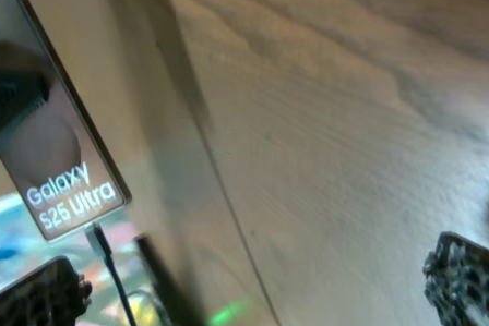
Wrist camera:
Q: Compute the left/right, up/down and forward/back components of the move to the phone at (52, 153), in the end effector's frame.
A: left by 123 millimetres, down by 28 millimetres, forward by 133 millimetres
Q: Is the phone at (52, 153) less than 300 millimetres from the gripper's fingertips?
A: yes
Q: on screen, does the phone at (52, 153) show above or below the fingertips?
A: above
